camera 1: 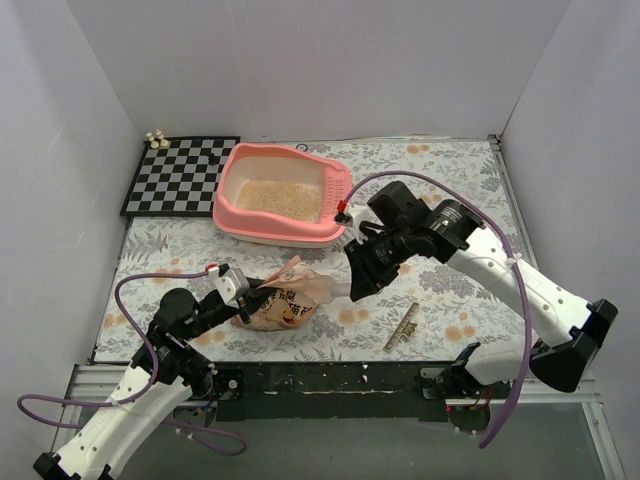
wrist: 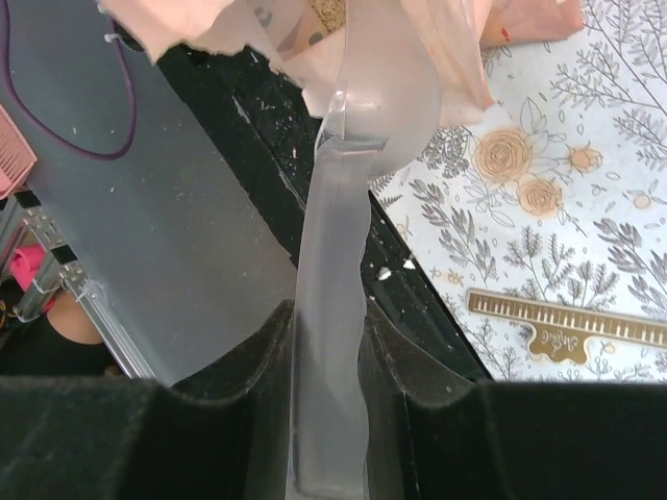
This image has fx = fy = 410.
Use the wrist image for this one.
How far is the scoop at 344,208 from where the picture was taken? 0.136 m, roughly.
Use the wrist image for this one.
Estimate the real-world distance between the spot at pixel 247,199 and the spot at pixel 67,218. It comes to 0.379 m.
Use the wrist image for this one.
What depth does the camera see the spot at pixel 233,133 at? Depth: 0.426 m.
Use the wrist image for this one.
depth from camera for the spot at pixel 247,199 It's roughly 0.449 m from the lens.
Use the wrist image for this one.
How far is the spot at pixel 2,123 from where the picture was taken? The spot at pixel 2,123 sits about 0.624 m away.
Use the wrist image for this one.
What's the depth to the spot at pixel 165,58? Around 0.438 m.
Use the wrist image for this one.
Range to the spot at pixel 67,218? The camera is 0.640 m from the spot at pixel 67,218.
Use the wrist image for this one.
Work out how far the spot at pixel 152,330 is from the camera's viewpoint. 0.628 m.
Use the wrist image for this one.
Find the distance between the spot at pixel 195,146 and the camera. Somewhere near 0.459 m.
